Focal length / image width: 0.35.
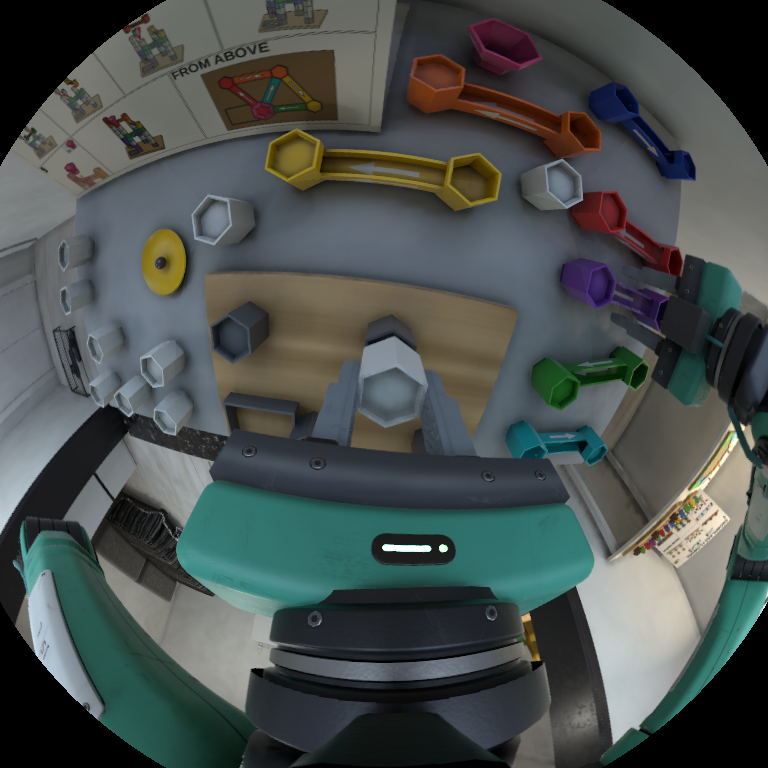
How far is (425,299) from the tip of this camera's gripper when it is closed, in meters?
0.085

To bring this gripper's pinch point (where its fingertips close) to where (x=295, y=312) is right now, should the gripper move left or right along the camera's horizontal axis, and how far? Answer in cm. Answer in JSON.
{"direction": "left", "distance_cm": 7.9}

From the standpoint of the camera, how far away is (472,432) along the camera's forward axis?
282 mm

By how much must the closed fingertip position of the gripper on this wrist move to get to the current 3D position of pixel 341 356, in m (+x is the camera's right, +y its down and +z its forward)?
(-0.041, -0.022, 0.070)

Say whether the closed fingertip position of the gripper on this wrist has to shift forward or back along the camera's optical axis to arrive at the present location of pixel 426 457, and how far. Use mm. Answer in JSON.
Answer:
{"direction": "back", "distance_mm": 87}

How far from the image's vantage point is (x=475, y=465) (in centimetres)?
7.7

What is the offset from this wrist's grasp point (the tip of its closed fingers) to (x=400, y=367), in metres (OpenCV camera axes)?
(0.005, -0.005, -0.029)

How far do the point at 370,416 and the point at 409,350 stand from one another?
0.049 metres

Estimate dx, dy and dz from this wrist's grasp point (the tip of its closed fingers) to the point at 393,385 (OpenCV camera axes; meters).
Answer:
(0.002, 0.004, -0.014)

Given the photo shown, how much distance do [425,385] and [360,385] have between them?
35mm

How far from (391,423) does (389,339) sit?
0.173ft

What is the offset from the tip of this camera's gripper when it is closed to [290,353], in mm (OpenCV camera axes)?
(-89, -25, 67)

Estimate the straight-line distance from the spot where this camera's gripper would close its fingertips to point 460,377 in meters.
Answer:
0.107

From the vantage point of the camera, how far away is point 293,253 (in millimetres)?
204

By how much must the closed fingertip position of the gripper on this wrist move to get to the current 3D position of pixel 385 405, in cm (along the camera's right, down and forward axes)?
(-0.3, 1.6, -0.7)

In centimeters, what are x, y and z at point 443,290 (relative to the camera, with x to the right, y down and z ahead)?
(5.3, -8.3, 22.4)

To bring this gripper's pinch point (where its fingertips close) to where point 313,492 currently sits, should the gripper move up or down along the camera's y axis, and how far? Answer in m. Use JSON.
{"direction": "down", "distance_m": 0.030}

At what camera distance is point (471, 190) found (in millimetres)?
156

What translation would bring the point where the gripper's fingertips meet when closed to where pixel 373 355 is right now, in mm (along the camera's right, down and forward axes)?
(-10, -14, -10)

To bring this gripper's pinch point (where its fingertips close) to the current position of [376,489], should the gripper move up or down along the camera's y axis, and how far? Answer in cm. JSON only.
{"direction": "down", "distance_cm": 3.0}
